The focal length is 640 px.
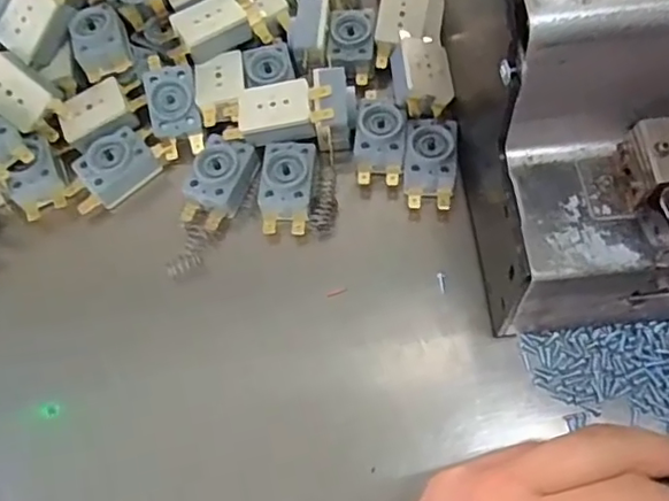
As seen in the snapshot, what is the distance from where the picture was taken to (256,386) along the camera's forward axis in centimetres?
30.8

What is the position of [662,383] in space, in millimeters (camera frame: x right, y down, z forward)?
(144, 58, 283)

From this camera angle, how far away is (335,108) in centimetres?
33.4

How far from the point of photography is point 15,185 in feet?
1.114

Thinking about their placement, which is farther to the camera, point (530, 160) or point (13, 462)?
point (13, 462)

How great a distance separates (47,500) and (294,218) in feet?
0.550

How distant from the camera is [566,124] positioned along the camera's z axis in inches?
9.33

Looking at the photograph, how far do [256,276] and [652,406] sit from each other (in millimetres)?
193

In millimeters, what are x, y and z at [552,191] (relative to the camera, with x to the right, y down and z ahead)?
(82, -22, 241)

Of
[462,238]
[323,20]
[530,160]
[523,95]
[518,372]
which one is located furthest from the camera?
[323,20]

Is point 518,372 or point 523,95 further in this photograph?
point 518,372

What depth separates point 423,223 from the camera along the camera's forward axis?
33.5 centimetres

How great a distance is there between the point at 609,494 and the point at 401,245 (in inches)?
6.26

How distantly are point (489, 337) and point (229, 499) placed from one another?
13.7 cm

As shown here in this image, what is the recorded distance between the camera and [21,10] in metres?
0.342

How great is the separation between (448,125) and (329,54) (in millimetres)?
82

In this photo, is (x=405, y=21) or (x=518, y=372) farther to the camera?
(x=405, y=21)

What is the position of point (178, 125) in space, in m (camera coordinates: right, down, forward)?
(-0.085, -0.068, 0.349)

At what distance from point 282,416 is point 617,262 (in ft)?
0.530

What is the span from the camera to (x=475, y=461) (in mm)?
234

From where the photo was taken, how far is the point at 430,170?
0.321 m

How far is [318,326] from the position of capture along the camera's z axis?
0.317 metres

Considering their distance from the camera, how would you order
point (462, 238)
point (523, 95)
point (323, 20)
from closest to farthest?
point (523, 95)
point (462, 238)
point (323, 20)
